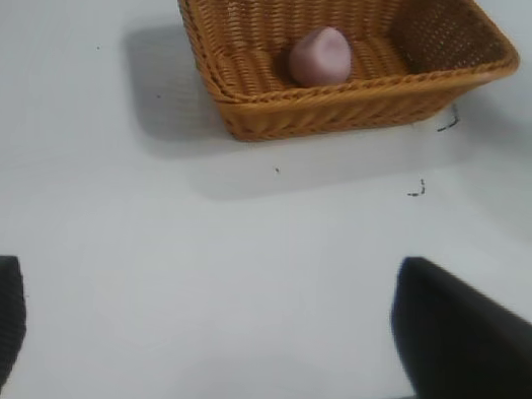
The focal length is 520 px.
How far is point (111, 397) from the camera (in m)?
0.325
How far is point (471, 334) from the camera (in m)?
0.093
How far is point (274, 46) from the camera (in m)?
0.526
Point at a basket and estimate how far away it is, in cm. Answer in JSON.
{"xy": [425, 44], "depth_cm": 50.5}
